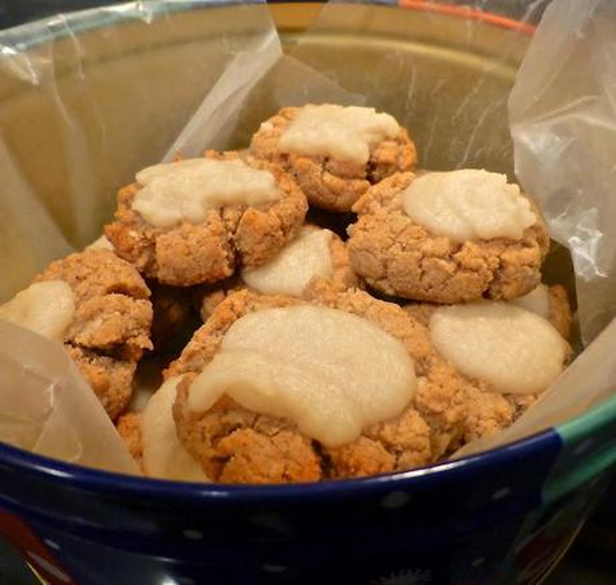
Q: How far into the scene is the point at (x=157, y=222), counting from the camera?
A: 330 mm
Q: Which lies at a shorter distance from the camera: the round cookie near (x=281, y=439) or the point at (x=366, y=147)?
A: The round cookie near (x=281, y=439)
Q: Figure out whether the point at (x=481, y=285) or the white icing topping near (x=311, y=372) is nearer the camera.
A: The white icing topping near (x=311, y=372)
